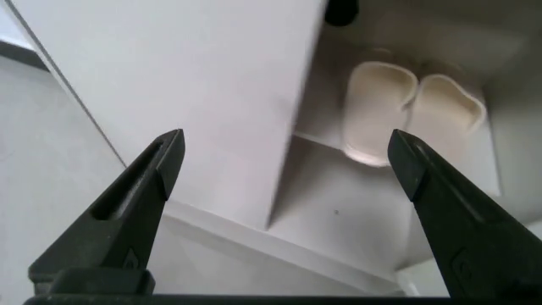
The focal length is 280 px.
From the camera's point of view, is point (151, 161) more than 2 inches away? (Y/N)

Y

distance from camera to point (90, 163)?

29.4 inches

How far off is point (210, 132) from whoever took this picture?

12.9 inches

